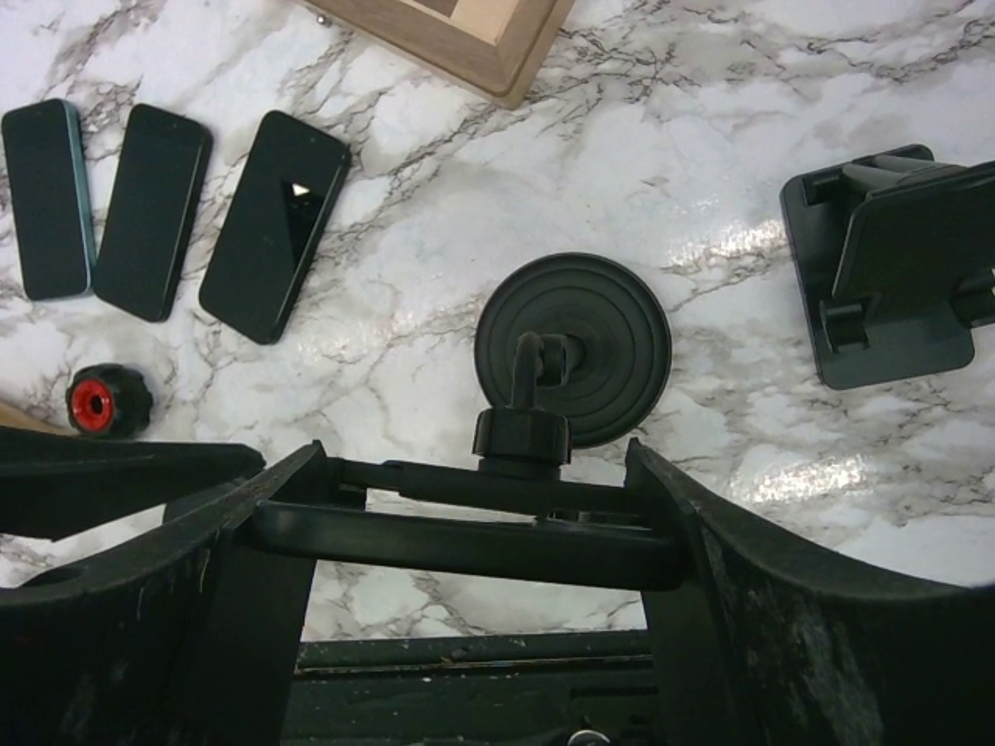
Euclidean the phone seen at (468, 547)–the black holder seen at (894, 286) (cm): 24.5
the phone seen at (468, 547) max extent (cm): 7.1
